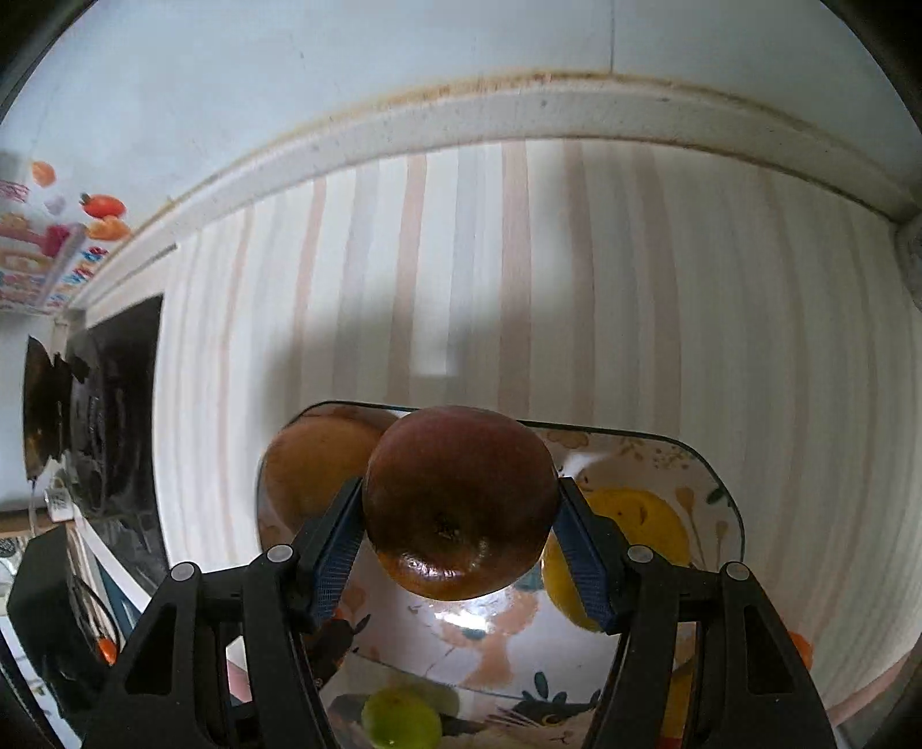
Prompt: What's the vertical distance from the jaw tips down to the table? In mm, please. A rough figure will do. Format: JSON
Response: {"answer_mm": 55}

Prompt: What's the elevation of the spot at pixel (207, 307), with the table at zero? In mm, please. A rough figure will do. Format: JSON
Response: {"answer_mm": 0}

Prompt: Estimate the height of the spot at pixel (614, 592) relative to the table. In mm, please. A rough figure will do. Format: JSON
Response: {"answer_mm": 111}

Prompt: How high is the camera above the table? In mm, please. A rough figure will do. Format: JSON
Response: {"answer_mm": 181}

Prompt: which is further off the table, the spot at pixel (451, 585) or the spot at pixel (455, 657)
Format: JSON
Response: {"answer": "spot at pixel (451, 585)"}

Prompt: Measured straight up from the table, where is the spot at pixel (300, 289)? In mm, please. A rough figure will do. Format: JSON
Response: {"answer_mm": 0}

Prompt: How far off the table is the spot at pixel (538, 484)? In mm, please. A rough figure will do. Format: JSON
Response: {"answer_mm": 84}

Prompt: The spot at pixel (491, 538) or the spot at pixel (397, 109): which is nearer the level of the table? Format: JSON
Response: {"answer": "spot at pixel (397, 109)"}

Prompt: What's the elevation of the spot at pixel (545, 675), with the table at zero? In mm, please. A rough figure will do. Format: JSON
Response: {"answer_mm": 19}

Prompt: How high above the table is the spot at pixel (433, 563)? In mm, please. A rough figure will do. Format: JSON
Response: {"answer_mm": 95}

